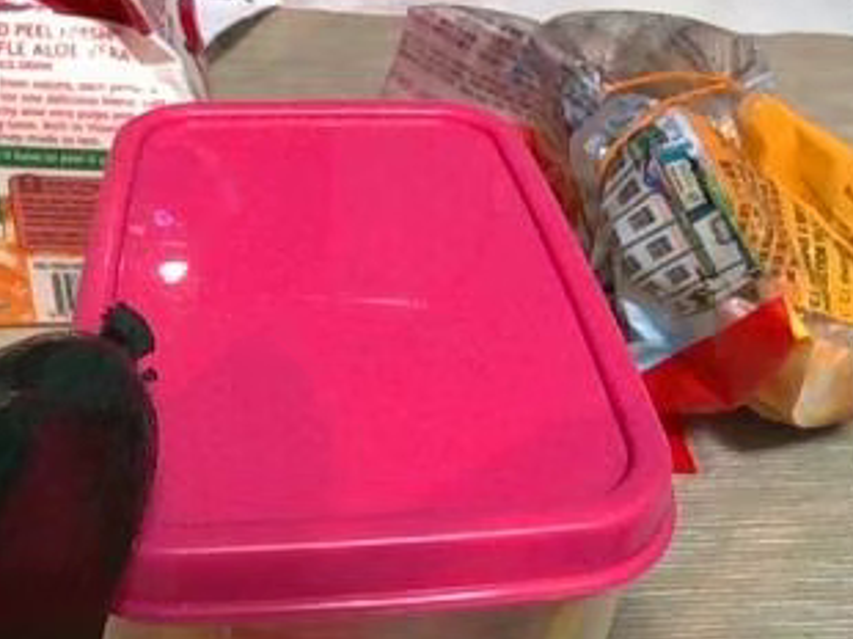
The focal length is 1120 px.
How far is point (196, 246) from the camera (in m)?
0.145
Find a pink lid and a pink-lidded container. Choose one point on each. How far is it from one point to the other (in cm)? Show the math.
Pink lid: at (403, 411), depth ~ 12.1 cm
Pink-lidded container: at (411, 502), depth ~ 11.0 cm
Difference across the image ~ 0.7 cm
Depth difference = 12.1 - 11.0 = 1.1 cm
Total distance = sqrt(difference across the image**2 + depth difference**2) = sqrt(0.7**2 + 1.1**2) = 1.3 cm
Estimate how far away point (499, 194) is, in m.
0.160
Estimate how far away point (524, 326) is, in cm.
13.5
